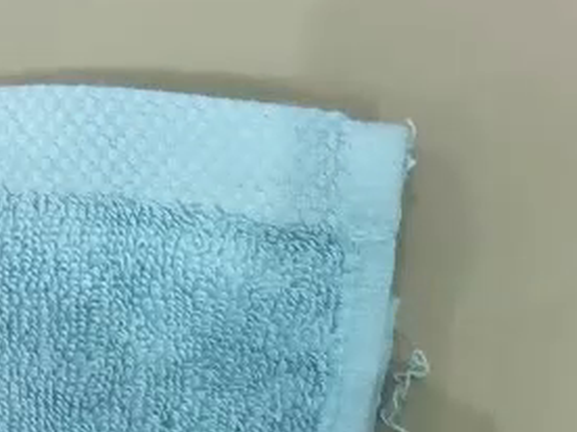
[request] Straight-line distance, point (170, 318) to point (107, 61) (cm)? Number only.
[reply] 4.4
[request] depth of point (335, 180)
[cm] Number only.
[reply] 12.0
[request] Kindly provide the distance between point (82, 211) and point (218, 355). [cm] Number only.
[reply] 3.4
